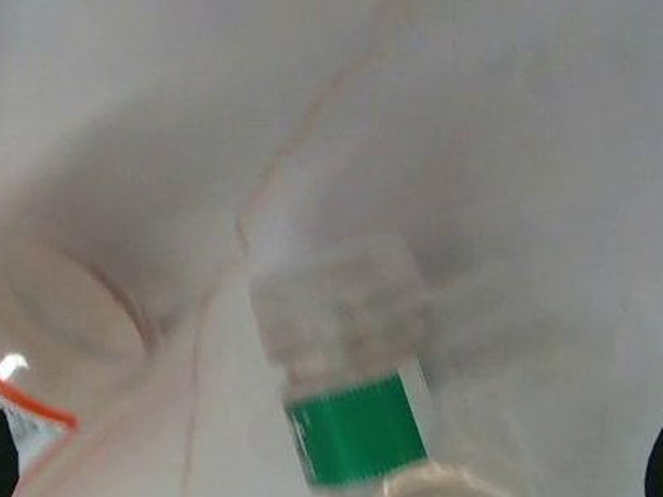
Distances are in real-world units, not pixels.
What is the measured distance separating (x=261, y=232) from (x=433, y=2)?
0.08 meters

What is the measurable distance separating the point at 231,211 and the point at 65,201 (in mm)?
55

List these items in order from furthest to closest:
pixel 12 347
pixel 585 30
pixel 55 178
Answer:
1. pixel 55 178
2. pixel 585 30
3. pixel 12 347

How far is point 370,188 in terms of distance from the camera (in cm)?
18.3

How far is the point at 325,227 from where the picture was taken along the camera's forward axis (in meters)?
0.18

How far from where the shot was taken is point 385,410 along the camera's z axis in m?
0.14

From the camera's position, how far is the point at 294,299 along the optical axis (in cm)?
15.2

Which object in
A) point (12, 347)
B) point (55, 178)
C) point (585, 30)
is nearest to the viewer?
point (12, 347)

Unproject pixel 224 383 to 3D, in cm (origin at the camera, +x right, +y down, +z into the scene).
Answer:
(-3.1, 3.8, 18.8)

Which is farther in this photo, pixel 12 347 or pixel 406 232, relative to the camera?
pixel 406 232

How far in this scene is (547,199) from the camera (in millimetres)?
173

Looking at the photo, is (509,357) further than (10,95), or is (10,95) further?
(10,95)

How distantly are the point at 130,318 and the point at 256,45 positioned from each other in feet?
0.30

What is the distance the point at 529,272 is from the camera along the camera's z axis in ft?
0.57

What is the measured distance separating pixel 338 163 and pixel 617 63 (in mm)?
79

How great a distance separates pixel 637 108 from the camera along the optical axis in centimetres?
17.0

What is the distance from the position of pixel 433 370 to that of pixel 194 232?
0.259 feet

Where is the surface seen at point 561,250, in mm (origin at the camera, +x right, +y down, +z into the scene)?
(60, 1, 172)

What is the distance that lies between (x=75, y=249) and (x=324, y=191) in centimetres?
8.0

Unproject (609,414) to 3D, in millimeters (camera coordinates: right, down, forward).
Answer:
(70, 42, 168)

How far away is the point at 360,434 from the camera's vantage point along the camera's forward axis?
133 mm

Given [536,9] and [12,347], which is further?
[536,9]

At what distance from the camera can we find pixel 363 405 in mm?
134
